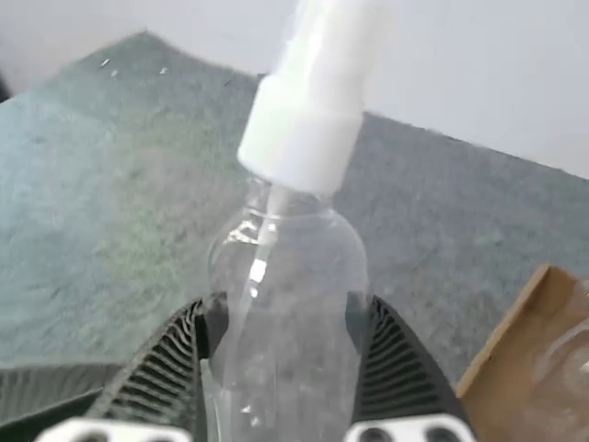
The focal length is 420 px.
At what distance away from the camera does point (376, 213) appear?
0.356 meters

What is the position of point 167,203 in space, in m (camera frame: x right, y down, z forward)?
(-0.112, -0.012, 0.384)

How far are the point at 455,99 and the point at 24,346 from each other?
0.420 m

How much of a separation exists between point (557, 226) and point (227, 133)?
0.314m

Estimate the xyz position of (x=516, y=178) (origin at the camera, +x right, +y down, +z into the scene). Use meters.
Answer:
(0.200, -0.035, 0.372)

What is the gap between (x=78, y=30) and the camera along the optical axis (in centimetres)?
62.0

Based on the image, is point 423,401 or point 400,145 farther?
point 400,145

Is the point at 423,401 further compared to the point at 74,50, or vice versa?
the point at 74,50

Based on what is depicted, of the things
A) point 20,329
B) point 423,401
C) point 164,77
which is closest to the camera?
point 423,401

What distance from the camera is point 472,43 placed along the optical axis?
36.9 centimetres

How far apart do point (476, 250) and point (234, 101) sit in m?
0.303

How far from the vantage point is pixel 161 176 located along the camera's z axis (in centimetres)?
40.7

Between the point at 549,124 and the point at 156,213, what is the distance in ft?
1.198

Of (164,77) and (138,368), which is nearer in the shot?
(138,368)

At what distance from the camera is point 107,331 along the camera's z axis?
307 mm

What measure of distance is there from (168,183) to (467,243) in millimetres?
270

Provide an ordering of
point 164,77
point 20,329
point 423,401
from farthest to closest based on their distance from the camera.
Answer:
point 164,77 > point 20,329 > point 423,401

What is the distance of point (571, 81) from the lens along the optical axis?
352 mm

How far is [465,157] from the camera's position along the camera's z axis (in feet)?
1.281

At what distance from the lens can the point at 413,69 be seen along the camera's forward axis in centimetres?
40.9

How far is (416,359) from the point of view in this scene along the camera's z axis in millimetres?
96

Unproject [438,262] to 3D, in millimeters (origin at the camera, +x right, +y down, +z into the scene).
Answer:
(113, 35, 321)

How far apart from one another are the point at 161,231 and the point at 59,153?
0.552ft
